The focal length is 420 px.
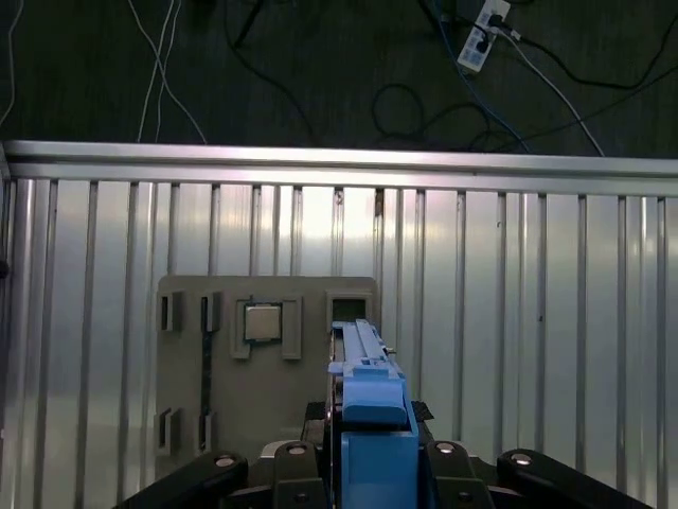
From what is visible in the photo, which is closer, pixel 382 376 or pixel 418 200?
pixel 382 376

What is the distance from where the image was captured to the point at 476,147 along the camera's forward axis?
49.78 inches

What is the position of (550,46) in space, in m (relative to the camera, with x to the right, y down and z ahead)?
(0.656, -0.654, 1.277)

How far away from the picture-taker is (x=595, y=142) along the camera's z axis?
127.1 cm

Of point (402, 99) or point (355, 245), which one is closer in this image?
point (355, 245)

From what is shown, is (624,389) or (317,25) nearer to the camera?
(624,389)

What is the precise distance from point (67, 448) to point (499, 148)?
4.121 feet

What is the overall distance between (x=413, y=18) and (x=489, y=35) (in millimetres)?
234

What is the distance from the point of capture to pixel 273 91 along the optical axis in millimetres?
1264

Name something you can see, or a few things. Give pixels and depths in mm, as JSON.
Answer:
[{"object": "disk", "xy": [366, 415], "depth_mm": 117}, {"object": "square processor chip", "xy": [262, 321], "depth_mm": 387}]

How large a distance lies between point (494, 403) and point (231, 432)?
252 mm

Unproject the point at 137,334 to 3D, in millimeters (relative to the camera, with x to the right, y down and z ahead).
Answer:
(-192, 73, 404)

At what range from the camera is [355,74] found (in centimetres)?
126.4

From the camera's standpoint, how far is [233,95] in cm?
126.6

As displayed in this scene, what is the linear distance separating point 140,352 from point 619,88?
1.507 meters

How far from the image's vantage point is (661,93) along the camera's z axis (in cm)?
127.8

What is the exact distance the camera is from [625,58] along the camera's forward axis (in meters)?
1.283

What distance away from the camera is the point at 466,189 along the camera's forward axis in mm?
414
